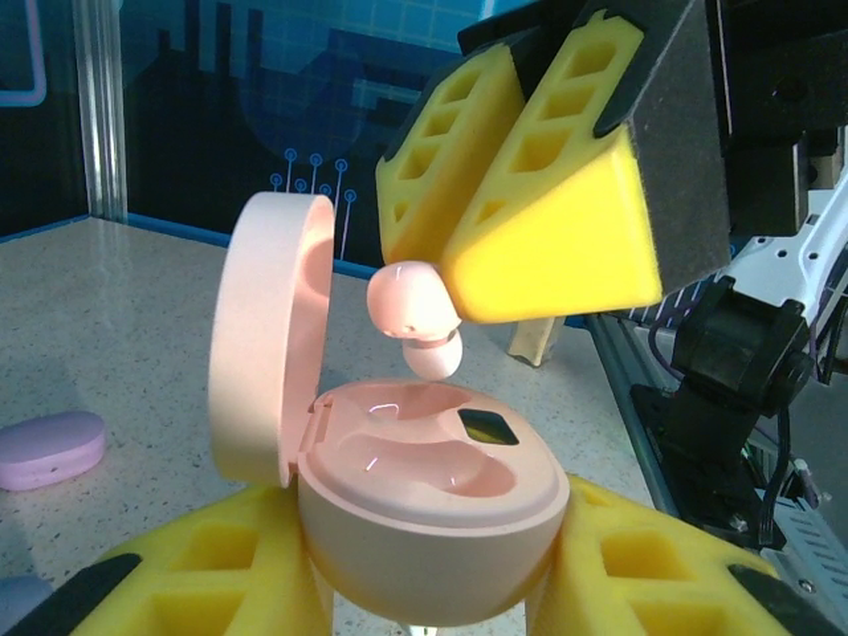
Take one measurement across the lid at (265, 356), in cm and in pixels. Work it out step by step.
Physical size ≈ 3.9 cm
Edges: (250, 481), (286, 193)
Size in pixels = √((286 − 250)² + (481 − 193)²) = 290 px
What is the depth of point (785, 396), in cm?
36.2
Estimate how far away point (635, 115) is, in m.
0.081
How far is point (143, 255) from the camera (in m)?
0.628
